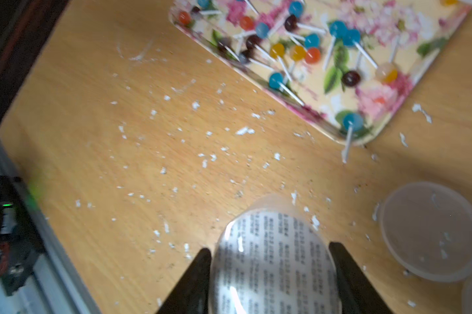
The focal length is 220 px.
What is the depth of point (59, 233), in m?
0.30
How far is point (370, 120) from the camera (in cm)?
17.4
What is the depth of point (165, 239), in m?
0.23
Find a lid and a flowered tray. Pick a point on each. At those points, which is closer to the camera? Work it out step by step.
Lid: pixel (433, 229), depth ≈ 13.8 cm
Flowered tray: pixel (389, 10), depth ≈ 19.0 cm
Comparison: 13.8 < 19.0
Closer to the camera: lid
